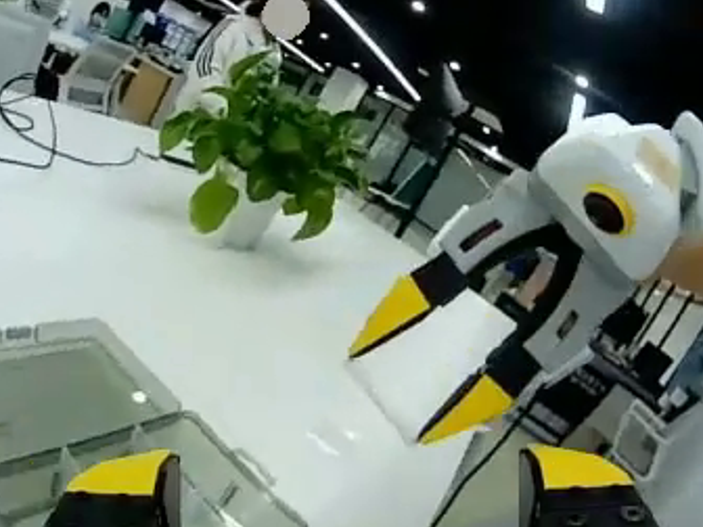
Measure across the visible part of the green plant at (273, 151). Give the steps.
Actual span ≈ 27.8 cm
Endpoints: (190, 221), (324, 110)
Apparent span = sqrt((324 - 190)^2 + (221 - 110)^2) = 174 px
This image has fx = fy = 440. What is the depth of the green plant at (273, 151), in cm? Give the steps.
Distance from the camera = focal length * actual span / apparent span = 440 * 27.8 / 174 = 70.3 cm
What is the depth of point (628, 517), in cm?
6.6
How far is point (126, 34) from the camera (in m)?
3.088
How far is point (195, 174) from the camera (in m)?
1.054
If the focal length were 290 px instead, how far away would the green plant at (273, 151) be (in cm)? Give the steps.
Distance from the camera = focal length * actual span / apparent span = 290 * 27.8 / 174 = 46.3 cm
